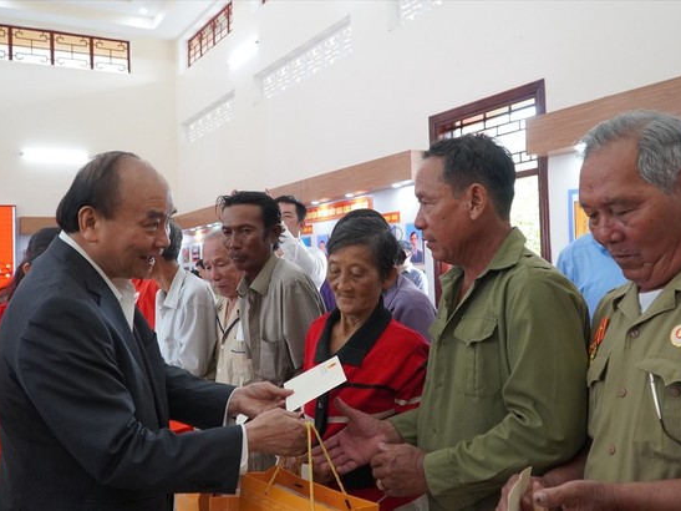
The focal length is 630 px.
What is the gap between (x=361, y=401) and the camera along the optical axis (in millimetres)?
1844

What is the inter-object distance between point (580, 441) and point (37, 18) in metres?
13.8

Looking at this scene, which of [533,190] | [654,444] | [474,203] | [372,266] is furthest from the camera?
[533,190]

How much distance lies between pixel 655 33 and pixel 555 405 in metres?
3.70

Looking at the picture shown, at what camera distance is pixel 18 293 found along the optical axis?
145 cm

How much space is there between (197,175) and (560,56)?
367 inches

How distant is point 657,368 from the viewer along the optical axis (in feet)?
3.84

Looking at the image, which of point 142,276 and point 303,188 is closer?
point 142,276

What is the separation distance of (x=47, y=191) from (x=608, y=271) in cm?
1216

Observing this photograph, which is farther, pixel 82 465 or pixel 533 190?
pixel 533 190

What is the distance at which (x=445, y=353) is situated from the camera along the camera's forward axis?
5.23 feet

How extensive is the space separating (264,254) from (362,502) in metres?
1.53

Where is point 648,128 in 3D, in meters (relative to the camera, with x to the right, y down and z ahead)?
(0.60, -0.25, 1.25)

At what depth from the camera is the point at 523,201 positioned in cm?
515

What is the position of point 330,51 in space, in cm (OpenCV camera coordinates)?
(-13, -272, 841)

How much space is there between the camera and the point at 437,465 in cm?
143

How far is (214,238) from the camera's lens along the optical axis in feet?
10.6

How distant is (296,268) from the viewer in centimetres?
272

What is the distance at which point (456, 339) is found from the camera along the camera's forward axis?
1.57 meters

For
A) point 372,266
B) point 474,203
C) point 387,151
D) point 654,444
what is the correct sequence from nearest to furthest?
point 654,444 → point 474,203 → point 372,266 → point 387,151

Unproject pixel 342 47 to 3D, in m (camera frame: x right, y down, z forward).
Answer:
(0.03, -2.67, 8.11)

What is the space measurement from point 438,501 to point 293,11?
8.64 metres

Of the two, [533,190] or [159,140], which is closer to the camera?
[533,190]
